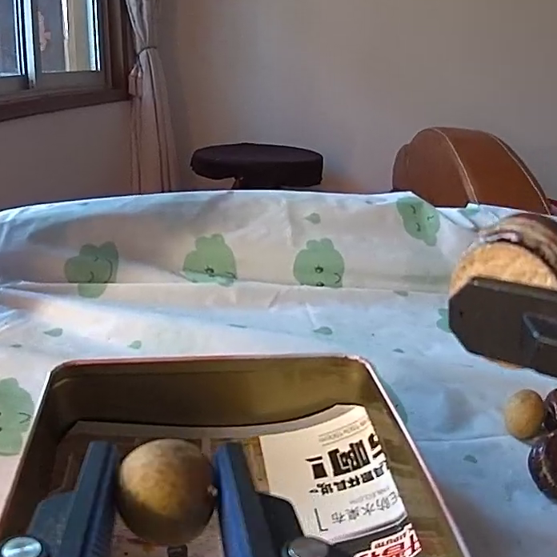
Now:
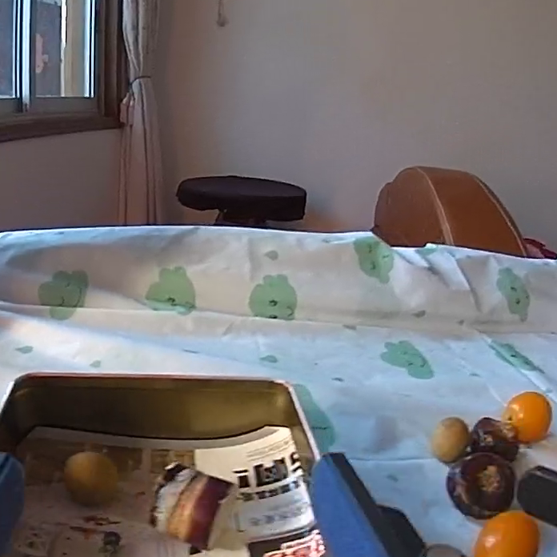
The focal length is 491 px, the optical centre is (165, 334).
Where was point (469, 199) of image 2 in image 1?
[490, 159]
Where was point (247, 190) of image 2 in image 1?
[262, 158]
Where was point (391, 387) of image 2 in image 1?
[453, 358]
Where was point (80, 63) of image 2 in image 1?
[84, 38]
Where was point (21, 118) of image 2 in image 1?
[27, 94]
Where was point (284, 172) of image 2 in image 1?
[298, 137]
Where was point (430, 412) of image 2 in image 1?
[496, 384]
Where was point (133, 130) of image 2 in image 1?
[142, 102]
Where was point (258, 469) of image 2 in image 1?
[333, 455]
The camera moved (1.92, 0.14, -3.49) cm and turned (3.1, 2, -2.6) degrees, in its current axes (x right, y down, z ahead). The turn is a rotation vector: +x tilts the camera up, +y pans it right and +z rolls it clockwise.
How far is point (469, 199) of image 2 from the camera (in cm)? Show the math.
Match in image 1: (490, 159)
Lens distortion: too large to triangulate
Estimated depth: about 125.5 cm
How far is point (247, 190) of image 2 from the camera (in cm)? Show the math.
Match in image 1: (262, 158)
Lens distortion: too large to triangulate
Estimated depth: about 209.0 cm
